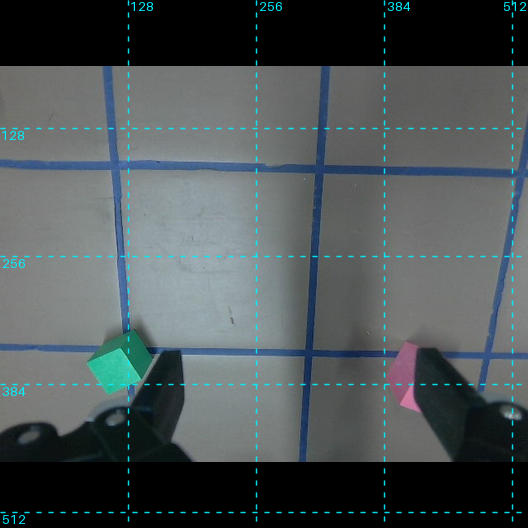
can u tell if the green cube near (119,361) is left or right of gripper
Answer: left
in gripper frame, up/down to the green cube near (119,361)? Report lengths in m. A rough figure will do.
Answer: 0.14 down
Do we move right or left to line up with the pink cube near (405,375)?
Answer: right
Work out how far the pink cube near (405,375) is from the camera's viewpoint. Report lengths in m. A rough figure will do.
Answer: 0.48
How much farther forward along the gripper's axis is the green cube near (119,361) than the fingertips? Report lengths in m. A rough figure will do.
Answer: 0.27
